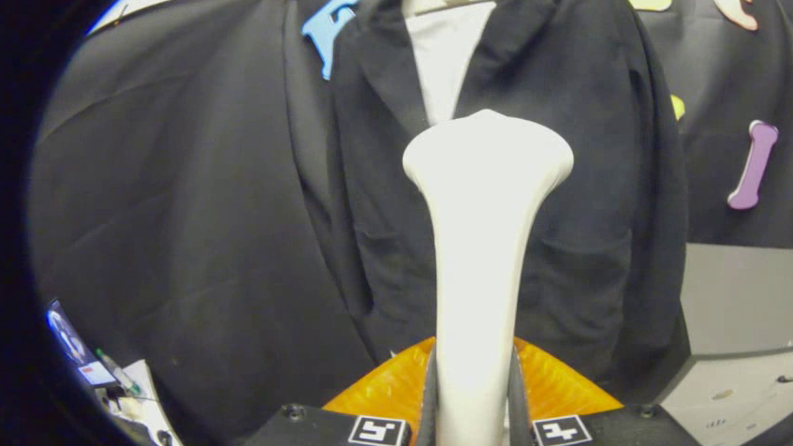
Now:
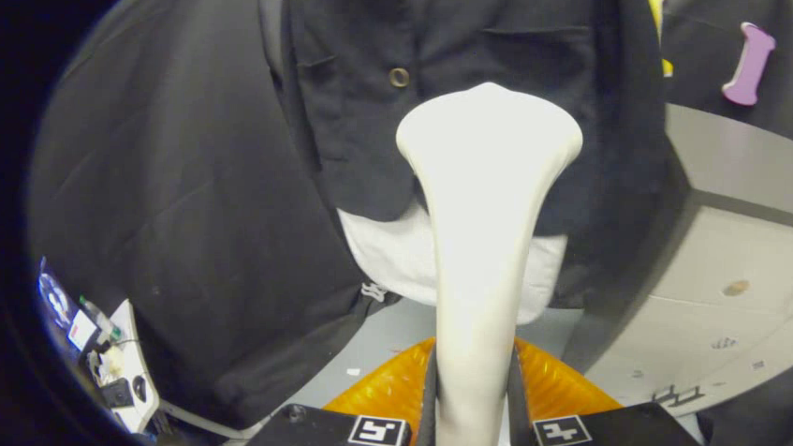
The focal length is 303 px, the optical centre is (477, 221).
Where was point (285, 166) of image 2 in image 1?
[311, 271]
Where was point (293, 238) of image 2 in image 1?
[315, 335]
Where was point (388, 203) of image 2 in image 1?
hidden
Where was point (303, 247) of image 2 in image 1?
[324, 344]
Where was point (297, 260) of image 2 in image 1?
[317, 354]
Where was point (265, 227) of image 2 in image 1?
[290, 323]
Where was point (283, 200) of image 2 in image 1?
[308, 301]
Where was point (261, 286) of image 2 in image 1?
[282, 374]
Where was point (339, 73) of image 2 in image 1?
[398, 243]
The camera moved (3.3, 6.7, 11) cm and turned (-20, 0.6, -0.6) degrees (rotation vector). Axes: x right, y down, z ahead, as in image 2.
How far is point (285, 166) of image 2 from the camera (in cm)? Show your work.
Match in image 1: (311, 271)
Lens distortion: too large to triangulate
Estimated depth ≈ 78.6 cm
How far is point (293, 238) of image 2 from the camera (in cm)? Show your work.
Match in image 1: (315, 335)
Lens distortion: too large to triangulate
Estimated depth ≈ 91.1 cm
